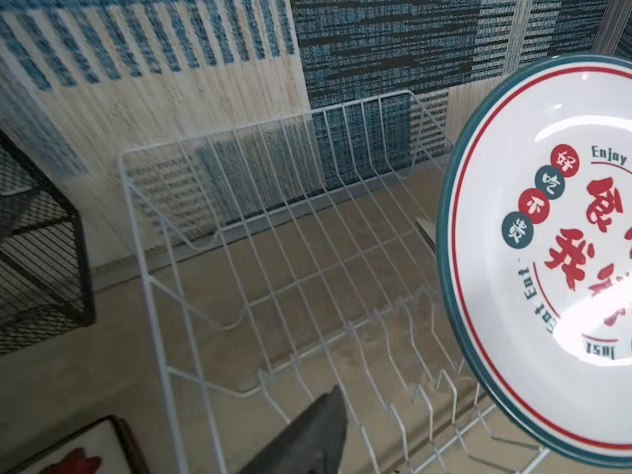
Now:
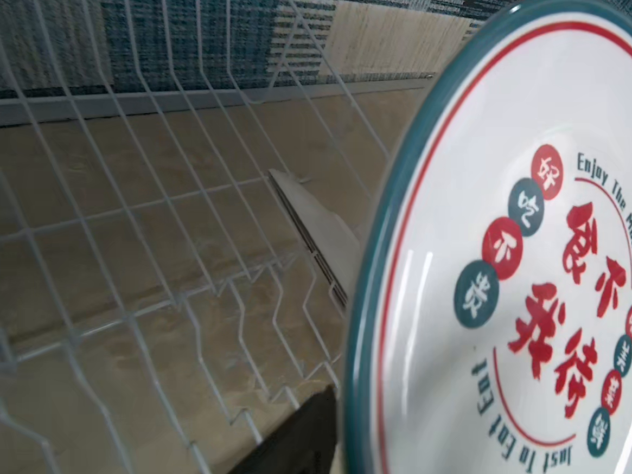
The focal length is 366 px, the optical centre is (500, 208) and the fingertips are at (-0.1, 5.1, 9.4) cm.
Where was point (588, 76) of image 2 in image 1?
[585, 99]
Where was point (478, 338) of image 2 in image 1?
[521, 254]
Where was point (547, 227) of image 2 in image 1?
[568, 194]
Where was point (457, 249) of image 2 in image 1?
[500, 205]
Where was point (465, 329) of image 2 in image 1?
[511, 248]
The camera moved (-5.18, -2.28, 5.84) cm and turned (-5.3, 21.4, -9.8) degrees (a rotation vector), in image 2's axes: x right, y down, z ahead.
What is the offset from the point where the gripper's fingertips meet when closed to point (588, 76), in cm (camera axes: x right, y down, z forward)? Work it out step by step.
Same point in image 1: (585, 99)
Lens distortion: small
With the camera's turn undone = (585, 99) rotated by (5.3, -21.4, 9.8) degrees = (468, 69)
Parallax in x = 468 - 588 = -120 px
Pixels from centre = 468 - 500 = -32 px
Depth = (focal length * move right - pixels from centre * move ahead) / parallax = (366 * (-5.18) - (-32) * 5.84) / (-120) = (-1895.88 - (-186.88)) / (-120) = -1709 / (-120) = 14.2 cm
Right of the camera: about 3.4 cm
Down from the camera: about -4.8 cm
From the fingertips = (right, down, depth) - fingertips = (3.4, -4.8, 14.2) - (-0.1, 5.1, 9.4) = (3.5, -9.9, 4.8) cm
Between the fingers? no
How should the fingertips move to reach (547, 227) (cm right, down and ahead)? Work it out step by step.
Same point in image 1: (568, 194)
Lens distortion: small
With the camera's turn undone = (568, 194) rotated by (5.3, -21.4, 9.8) degrees = (435, 160)
Parallax in x = 435 - 547 = -112 px
Pixels from centre = 435 - 500 = -65 px
Depth = (focal length * move right - pixels from centre * move ahead) / parallax = (366 * (-5.18) - (-65) * 5.84) / (-112) = (-1895.88 - (-379.6)) / (-112) = -1516.28 / (-112) = 13.5 cm
Right of the camera = (x - centre x) * depth / focal length = (547 - 500) * 13.5 / 366 = 1.7 cm
Down from the camera = (y - centre y) * depth / focal length = (227 - 208) * 13.5 / 366 = 0.7 cm
From the fingertips = (right, down, depth) - fingertips = (1.7, 0.7, 13.5) - (-0.1, 5.1, 9.4) = (1.8, -4.4, 4.1) cm
Between the fingers? no
